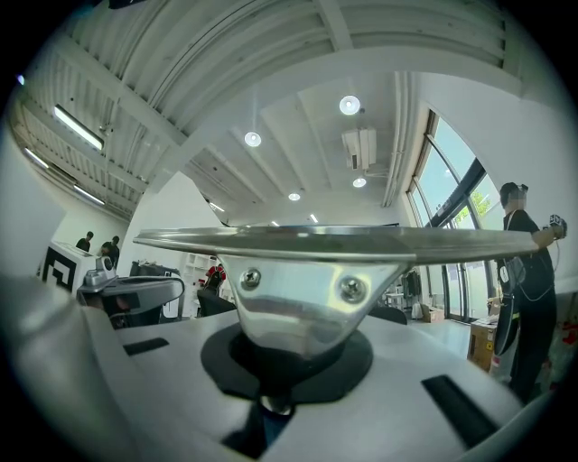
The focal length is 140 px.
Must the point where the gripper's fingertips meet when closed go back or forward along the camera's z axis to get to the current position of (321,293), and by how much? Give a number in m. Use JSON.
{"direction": "back", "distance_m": 0.048}

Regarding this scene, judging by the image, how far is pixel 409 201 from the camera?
393.9cm

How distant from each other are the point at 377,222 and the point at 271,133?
514.3cm

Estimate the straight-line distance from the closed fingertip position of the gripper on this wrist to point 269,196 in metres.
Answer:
6.79

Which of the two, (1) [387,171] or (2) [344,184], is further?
(2) [344,184]

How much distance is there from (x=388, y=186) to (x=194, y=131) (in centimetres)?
557.3

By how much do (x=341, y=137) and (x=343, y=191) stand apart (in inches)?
96.33

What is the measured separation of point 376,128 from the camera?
2863 mm

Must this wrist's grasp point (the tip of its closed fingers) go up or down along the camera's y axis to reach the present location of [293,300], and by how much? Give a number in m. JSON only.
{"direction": "up", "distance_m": 0.021}

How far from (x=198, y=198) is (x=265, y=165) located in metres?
2.73

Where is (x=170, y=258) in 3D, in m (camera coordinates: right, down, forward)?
(-2.829, 0.595, 2.562)

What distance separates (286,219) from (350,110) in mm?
4819

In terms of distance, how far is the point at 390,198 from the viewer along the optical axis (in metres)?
4.59

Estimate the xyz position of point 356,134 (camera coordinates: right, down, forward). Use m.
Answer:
(1.850, -2.800, 3.187)

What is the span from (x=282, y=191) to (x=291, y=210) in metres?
0.98

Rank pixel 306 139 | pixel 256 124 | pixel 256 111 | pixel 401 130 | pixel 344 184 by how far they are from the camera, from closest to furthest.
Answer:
pixel 256 111, pixel 401 130, pixel 256 124, pixel 306 139, pixel 344 184

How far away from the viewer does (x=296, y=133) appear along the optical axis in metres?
3.71

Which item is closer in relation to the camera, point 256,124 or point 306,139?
point 256,124

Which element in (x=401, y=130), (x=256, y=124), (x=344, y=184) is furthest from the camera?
(x=344, y=184)

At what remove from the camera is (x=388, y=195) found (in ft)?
14.99

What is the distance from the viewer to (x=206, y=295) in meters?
0.67

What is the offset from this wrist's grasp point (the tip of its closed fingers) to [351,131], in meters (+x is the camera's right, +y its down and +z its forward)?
(1.718, -2.938, 3.053)

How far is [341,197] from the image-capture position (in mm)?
5705

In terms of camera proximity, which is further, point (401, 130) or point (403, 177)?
point (403, 177)

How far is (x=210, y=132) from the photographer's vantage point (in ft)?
3.51

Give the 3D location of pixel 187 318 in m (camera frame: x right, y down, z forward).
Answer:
(-2.413, 1.979, 2.423)

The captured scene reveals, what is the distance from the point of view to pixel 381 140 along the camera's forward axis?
310.4cm
